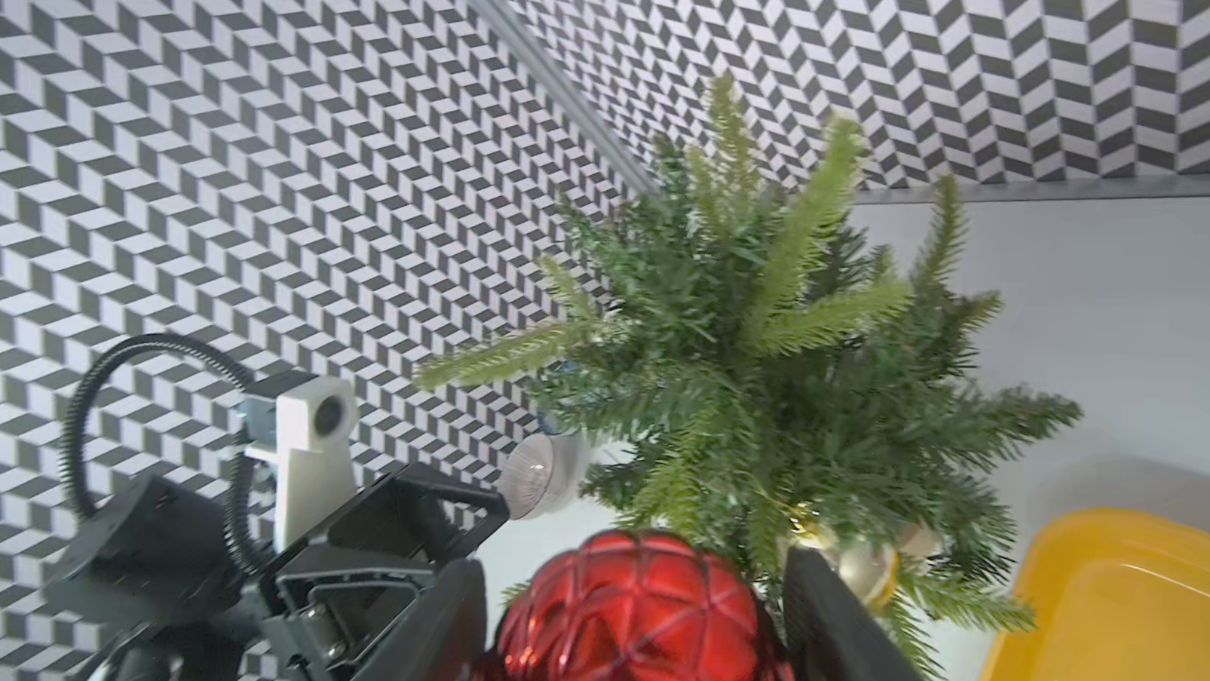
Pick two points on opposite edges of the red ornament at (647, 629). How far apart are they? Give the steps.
Physical size ≈ 4.3 cm
Opposite edges: (498, 629), (773, 629)
Size in the image = 773 - 498 = 275 px
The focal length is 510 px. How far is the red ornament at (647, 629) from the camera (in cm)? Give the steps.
Depth = focal length × physical size / size in the image = 510 × 4.3 / 275 = 8.0 cm
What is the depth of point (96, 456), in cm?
56.6
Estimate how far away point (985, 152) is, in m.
0.508
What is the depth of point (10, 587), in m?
0.529
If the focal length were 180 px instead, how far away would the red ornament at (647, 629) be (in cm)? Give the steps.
Depth = focal length × physical size / size in the image = 180 × 4.3 / 275 = 2.8 cm
